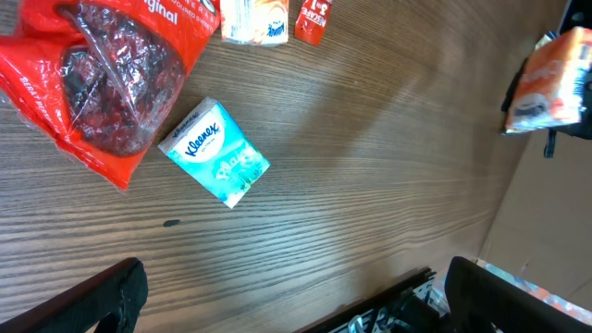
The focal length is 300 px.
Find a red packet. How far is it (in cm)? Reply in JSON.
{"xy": [307, 18], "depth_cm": 25.6}
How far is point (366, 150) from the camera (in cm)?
38.2
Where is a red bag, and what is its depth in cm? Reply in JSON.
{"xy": [99, 55], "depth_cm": 13.7}
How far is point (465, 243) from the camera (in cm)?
81.5
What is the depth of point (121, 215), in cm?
22.0
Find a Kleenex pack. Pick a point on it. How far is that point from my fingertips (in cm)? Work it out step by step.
Where the fingertips would meet: pixel (293, 273), depth ~ 9.5 cm
Kleenex pack: pixel (208, 147), depth ~ 21.1 cm
Forward = object depth - fingertip depth = 21.1 - 9.5 = 11.6 cm
Right of the fingertips ~ -6.1 cm
Down from the fingertips ~ -4.8 cm
Total distance = sqrt(forward**2 + right**2 + down**2) = sqrt(11.6**2 + (-6.1)**2 + (-4.8)**2) = 14.0 cm
